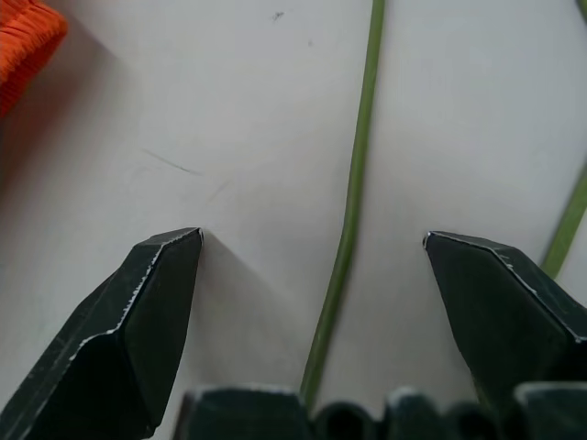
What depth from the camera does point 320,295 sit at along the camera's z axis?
9.8 cm

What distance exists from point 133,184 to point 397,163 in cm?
8.0

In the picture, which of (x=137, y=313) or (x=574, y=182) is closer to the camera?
(x=137, y=313)

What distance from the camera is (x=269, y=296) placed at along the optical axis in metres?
0.098

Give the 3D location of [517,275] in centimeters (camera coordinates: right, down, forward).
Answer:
(4.2, 1.0, 6.6)

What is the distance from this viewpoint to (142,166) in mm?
112

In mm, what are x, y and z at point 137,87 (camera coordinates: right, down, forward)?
(-51, -44, 120)

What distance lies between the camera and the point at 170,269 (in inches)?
2.96

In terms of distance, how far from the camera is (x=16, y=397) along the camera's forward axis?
2.03 inches

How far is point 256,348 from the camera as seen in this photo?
0.310 feet

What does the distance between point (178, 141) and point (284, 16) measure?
0.187 feet

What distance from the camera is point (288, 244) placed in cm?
10.3

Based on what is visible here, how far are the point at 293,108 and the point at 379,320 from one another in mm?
68

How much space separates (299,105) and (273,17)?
0.119ft

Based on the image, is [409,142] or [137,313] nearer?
[137,313]

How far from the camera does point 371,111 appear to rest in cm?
11.2

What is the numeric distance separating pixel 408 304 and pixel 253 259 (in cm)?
4.4

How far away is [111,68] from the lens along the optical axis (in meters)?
0.122

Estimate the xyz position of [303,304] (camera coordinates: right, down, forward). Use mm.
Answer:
(4, 23, 97)

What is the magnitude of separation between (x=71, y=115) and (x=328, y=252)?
9.4 centimetres

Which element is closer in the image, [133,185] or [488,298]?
[488,298]
